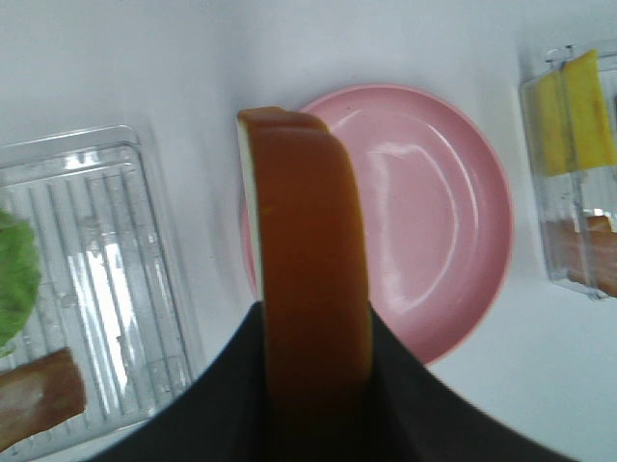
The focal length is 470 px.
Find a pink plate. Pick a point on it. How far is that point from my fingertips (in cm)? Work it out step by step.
Where the fingertips would meet: pixel (306, 334), depth ≈ 12.1 cm
Pink plate: pixel (431, 180), depth ≈ 37.6 cm
Forward = object depth − fingertip depth = 37.6 − 12.1 = 25.5 cm
Right of the fingertips ≈ 9.8 cm
Down from the fingertips ≈ -5.5 cm
Straight-line distance = √(forward² + right² + down²) = √(25.5² + 9.8² + (-5.5)²) = 27.9 cm
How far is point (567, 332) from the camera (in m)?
0.426
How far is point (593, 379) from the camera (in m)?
0.435
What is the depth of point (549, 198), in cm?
40.2
